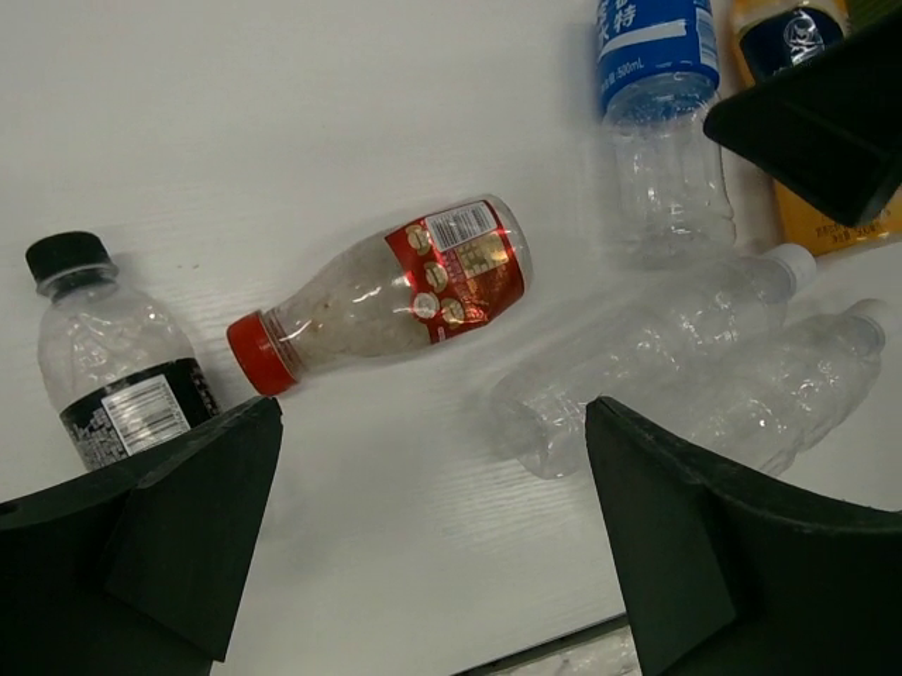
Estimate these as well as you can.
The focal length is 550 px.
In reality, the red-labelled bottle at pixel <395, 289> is 5.9 centimeters wide.
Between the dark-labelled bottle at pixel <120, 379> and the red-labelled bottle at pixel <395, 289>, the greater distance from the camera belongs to the red-labelled bottle.
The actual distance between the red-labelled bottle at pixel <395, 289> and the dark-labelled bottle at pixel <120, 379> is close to 11.8 centimeters.
